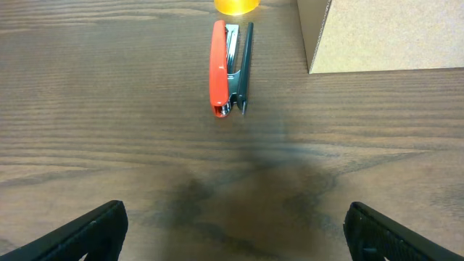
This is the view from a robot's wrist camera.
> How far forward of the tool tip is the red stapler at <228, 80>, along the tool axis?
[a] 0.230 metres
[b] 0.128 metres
b
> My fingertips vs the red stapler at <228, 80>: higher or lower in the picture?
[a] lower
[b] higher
a
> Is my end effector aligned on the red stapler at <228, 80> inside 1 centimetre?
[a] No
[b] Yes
a
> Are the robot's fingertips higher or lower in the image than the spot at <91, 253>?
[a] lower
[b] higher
b
